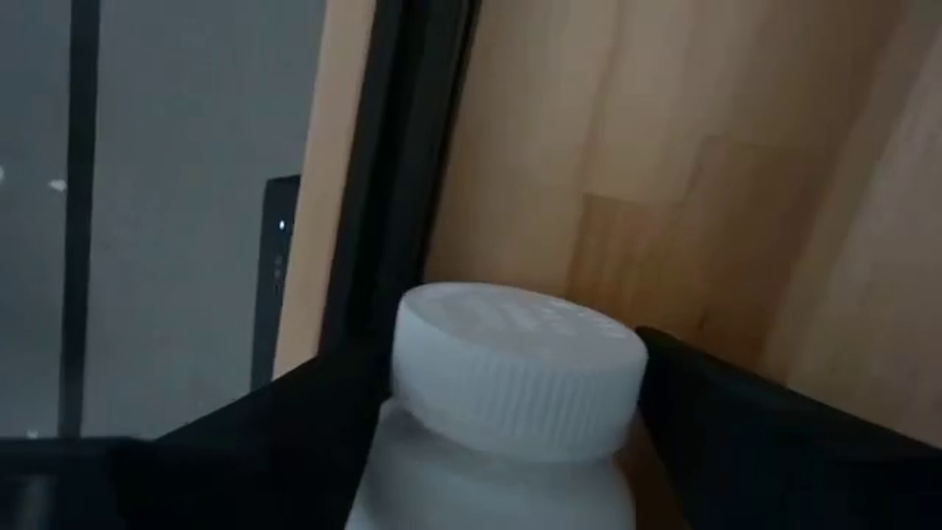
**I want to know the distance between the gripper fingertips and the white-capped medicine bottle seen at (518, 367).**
approx 3.9 cm

